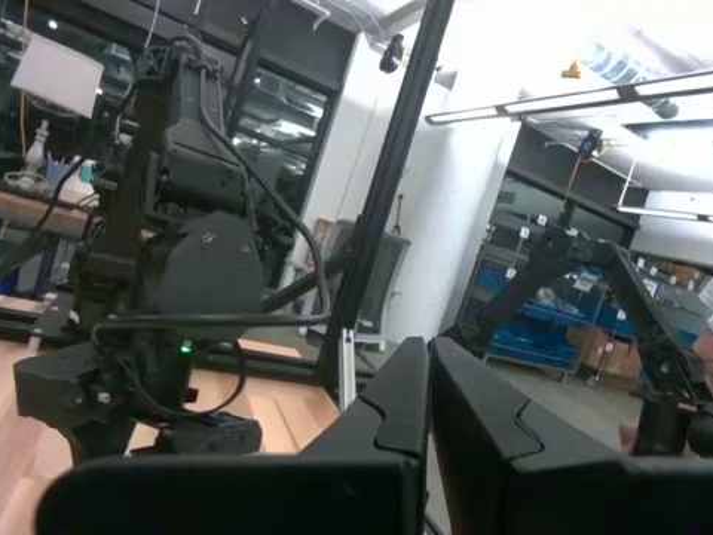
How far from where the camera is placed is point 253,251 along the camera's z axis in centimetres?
30.9

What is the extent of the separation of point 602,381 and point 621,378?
197mm

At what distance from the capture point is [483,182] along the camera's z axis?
154.05 inches

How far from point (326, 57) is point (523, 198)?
2335 mm

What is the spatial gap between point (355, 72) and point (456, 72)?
998mm

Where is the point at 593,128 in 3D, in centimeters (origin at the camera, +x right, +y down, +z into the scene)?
(222.4, -130.4, 434.3)

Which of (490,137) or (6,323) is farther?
(490,137)

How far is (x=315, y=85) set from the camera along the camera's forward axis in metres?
4.55

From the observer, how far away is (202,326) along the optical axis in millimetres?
280

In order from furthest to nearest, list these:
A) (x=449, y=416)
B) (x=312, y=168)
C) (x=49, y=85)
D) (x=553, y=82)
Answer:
(x=312, y=168)
(x=553, y=82)
(x=49, y=85)
(x=449, y=416)

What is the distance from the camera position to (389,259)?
2.85m

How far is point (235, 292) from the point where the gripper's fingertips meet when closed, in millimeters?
209

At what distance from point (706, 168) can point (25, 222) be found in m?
5.05

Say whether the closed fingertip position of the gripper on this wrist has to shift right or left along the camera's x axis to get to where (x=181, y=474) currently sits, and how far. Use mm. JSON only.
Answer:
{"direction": "left", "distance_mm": 31}

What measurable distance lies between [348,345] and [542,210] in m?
4.47

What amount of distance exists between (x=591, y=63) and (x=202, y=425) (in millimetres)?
3621

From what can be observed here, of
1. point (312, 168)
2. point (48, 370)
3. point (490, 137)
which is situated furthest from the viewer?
point (312, 168)

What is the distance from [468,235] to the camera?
3.95 meters

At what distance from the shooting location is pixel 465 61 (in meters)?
3.85

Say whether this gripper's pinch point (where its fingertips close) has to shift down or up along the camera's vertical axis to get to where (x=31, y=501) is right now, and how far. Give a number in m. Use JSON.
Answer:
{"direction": "down", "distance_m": 0.161}

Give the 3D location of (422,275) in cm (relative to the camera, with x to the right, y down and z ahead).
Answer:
(57.0, 7.0, 407.9)

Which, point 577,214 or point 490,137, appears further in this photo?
point 577,214

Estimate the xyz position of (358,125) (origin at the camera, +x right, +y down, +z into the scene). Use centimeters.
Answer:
(3.0, -130.8, 446.4)

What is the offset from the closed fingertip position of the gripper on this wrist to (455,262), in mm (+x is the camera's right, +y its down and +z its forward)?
(815, -64, 3882)

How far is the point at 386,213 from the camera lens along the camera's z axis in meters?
0.78

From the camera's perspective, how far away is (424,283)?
4.07 meters
